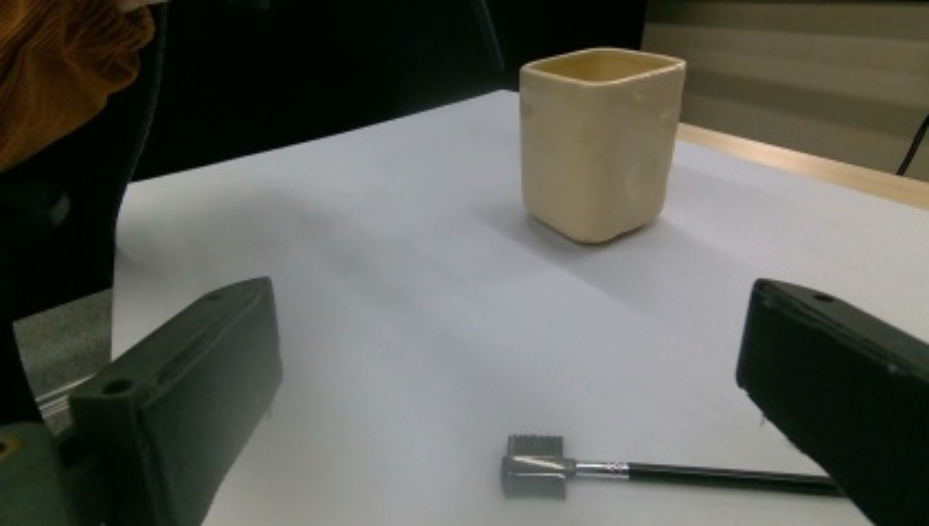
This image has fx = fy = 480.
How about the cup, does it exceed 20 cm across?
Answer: nope
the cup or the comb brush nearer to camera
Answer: the comb brush
